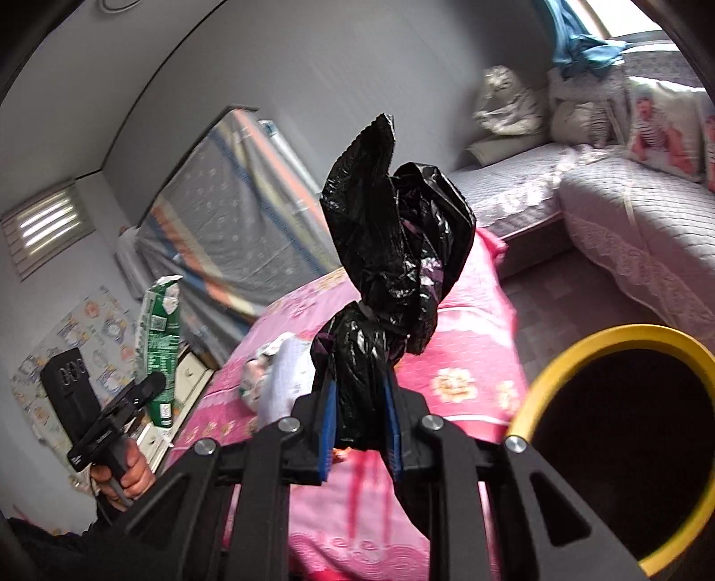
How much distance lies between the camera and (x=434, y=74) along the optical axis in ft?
4.42

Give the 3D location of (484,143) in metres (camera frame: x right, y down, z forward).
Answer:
(0.804, -1.018, 1.392)

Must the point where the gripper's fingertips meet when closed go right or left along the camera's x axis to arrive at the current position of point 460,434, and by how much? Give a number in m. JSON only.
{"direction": "right", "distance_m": 0.029}

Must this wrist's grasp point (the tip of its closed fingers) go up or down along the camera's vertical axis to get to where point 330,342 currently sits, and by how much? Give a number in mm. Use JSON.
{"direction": "up", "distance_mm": 21}

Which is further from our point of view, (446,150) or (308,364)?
(446,150)

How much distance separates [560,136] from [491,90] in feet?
1.60

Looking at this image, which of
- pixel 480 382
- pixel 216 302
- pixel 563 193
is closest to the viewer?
pixel 480 382

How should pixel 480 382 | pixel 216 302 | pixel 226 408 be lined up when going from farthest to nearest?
1. pixel 216 302
2. pixel 226 408
3. pixel 480 382

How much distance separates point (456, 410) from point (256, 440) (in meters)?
0.23

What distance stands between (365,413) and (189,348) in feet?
9.60

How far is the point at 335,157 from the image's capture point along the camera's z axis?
180.3cm

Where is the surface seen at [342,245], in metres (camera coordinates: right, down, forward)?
(-0.007, -0.027, 0.124)

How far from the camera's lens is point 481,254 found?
0.59 meters

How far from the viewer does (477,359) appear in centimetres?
31.1

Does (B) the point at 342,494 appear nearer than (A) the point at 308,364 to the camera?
Yes

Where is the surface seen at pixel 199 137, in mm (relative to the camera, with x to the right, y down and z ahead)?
(-1058, -1116, 1362)

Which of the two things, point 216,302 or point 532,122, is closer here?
point 532,122

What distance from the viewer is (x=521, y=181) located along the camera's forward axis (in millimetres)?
930

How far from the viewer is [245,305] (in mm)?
1971

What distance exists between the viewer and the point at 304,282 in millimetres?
1789

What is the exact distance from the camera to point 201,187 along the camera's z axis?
1525 millimetres

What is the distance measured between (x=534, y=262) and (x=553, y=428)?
1039mm

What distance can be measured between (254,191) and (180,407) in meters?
2.03

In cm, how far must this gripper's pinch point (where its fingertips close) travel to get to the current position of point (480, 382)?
21.5

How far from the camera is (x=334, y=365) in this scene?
0.355 ft

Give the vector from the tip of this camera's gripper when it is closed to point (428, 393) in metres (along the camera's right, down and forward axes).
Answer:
(0.076, 0.061, 0.152)

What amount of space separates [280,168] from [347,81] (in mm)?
855
